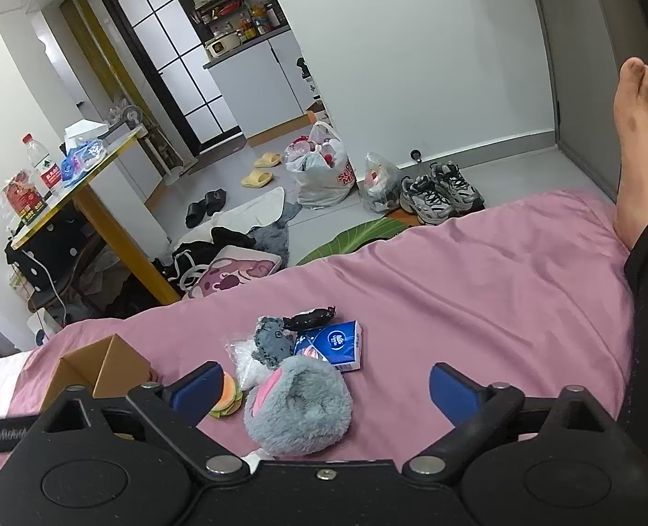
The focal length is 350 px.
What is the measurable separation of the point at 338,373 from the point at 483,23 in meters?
1.267

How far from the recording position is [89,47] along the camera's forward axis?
206.1 centimetres

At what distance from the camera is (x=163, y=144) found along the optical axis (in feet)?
9.064

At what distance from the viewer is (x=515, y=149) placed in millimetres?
1215

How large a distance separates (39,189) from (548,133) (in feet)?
6.071

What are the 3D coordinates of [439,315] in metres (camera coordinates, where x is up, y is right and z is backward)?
(-0.050, 0.113, -0.323)

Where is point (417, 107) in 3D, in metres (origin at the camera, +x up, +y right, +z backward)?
(0.591, 0.348, -1.180)

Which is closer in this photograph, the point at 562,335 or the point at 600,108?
the point at 562,335

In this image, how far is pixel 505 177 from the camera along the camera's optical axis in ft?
3.821

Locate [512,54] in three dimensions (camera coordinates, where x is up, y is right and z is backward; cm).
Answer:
(78.6, 69.3, -97.3)

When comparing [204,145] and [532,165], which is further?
[204,145]

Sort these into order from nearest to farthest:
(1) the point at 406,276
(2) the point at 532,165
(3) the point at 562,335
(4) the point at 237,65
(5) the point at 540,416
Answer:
(5) the point at 540,416 < (3) the point at 562,335 < (1) the point at 406,276 < (2) the point at 532,165 < (4) the point at 237,65

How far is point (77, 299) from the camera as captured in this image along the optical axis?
1.171 metres

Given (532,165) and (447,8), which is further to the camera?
(532,165)

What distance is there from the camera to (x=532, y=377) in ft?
0.783

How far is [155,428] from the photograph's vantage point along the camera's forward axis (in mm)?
65

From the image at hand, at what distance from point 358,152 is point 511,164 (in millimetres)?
620

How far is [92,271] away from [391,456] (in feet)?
5.470

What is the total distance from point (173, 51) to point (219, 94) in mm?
603

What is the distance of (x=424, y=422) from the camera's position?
258mm

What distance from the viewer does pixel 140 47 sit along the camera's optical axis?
2.267 m

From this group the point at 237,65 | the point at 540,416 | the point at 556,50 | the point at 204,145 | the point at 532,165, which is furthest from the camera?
the point at 204,145

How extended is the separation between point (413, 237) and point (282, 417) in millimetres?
270
